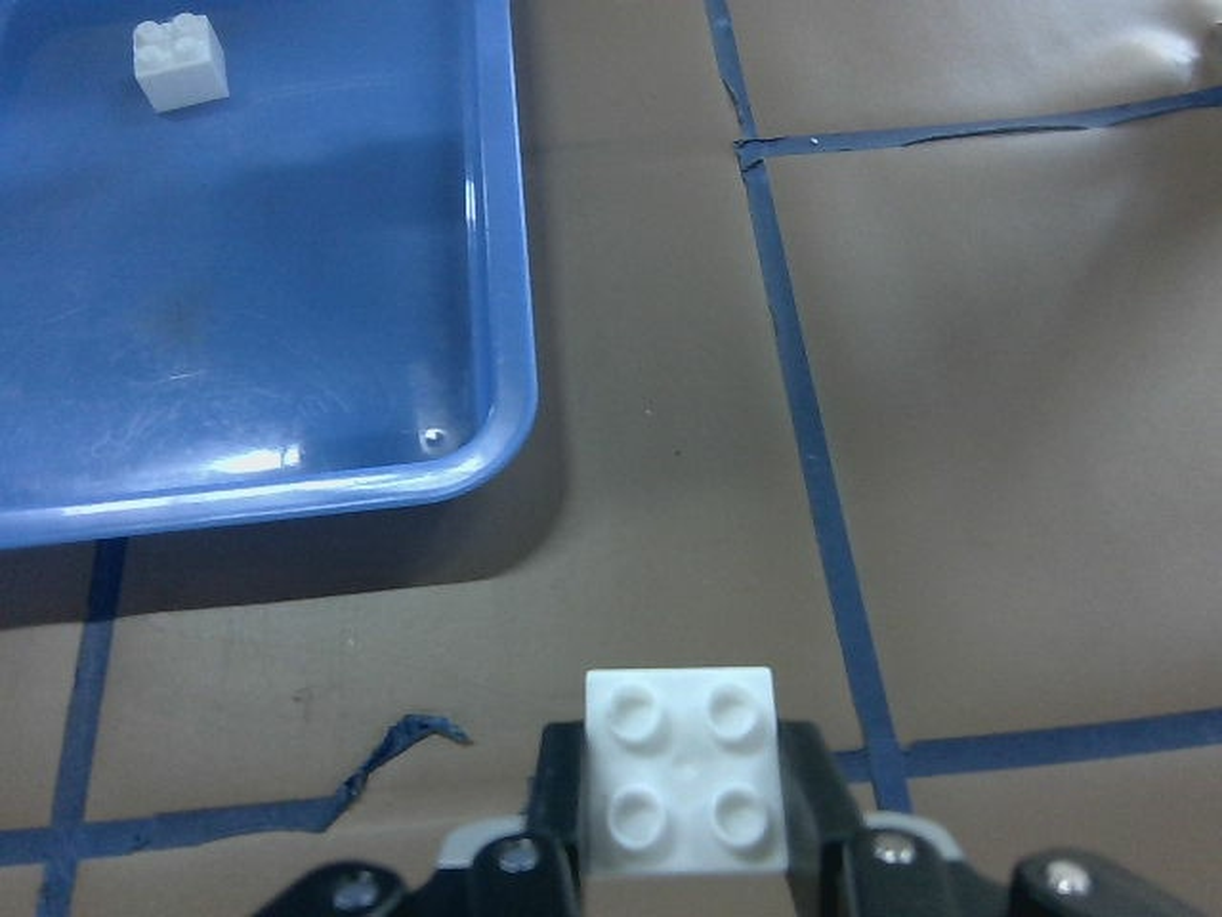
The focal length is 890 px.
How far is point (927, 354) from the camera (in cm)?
31.8
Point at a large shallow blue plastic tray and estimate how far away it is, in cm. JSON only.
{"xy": [264, 287], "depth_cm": 34.1}
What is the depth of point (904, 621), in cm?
27.4
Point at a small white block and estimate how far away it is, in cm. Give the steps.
Position in the image: (680, 740)
Edges: (683, 668), (687, 871)
Size in pixels = √((687 − 683)² + (871 − 668)²) = 203 px
True size ≈ 3.1 cm
Depth = focal length × true size / size in pixels = 890 × 3.1 / 203 = 13.6 cm
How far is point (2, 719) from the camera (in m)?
0.27
